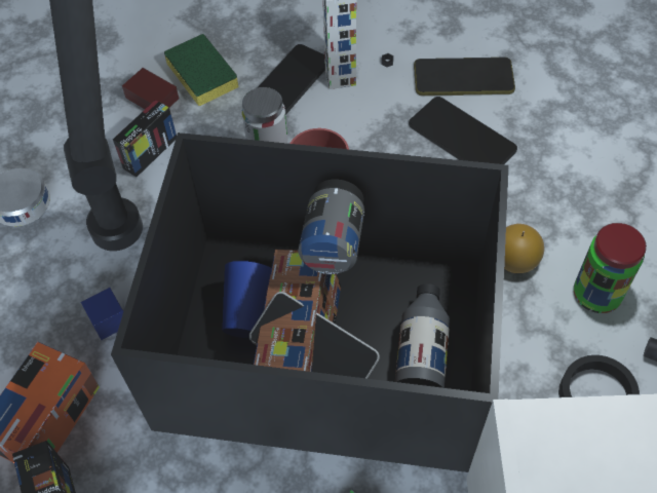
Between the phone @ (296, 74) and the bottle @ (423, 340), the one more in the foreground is the bottle.
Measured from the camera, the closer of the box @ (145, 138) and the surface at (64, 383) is the surface at (64, 383).
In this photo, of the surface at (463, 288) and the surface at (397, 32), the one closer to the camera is the surface at (463, 288).
